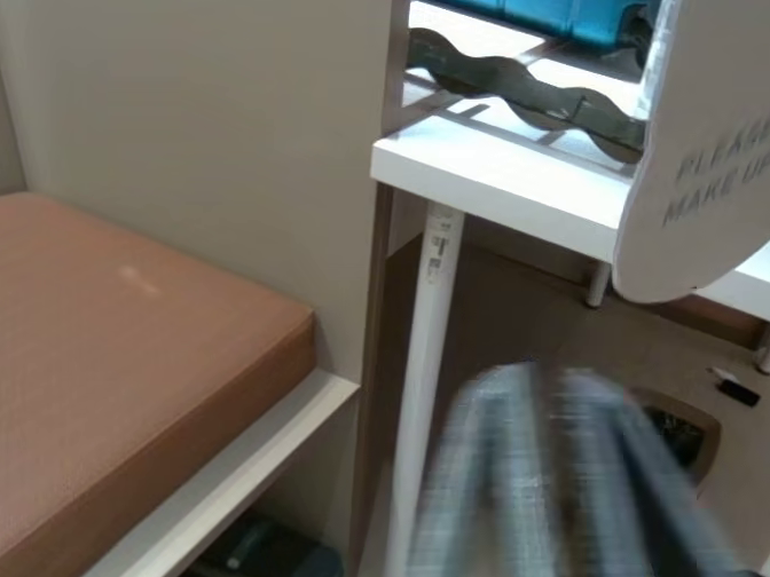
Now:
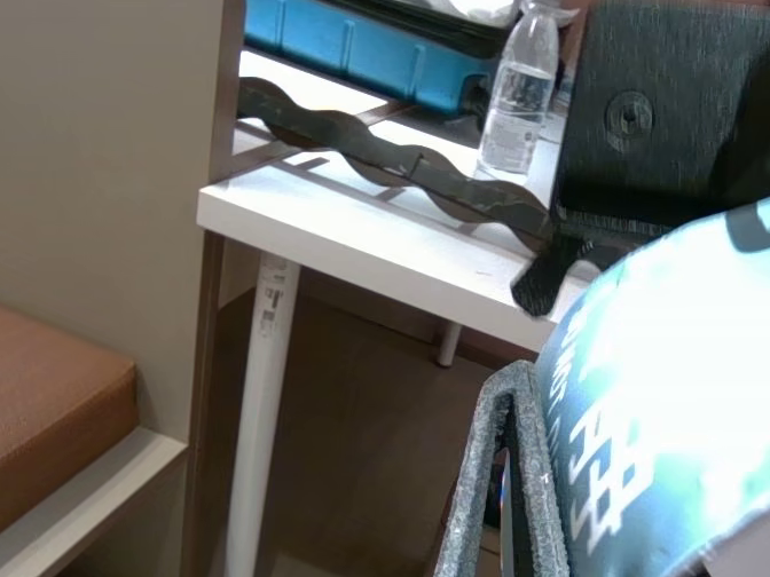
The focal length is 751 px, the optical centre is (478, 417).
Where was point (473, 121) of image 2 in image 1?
[632, 55]
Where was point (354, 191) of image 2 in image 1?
[515, 136]
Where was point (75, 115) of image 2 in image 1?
[260, 79]
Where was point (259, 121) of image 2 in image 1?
[424, 71]
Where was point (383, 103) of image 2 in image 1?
[540, 42]
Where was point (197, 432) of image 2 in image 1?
[368, 373]
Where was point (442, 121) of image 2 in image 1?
[599, 56]
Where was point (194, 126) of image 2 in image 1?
[365, 83]
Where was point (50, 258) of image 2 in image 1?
[240, 214]
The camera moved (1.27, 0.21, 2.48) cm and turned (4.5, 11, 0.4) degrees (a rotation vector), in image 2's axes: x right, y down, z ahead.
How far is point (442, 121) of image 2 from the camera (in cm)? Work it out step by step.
In image 1: (599, 56)
Lens distortion: small
Without the rotation = (599, 56) rotated by (-4.5, -11, -0.4) degrees = (450, 130)
Disparity in y = 130 - 121 = 9 px, too small to triangulate
Estimated depth ≈ 99.6 cm
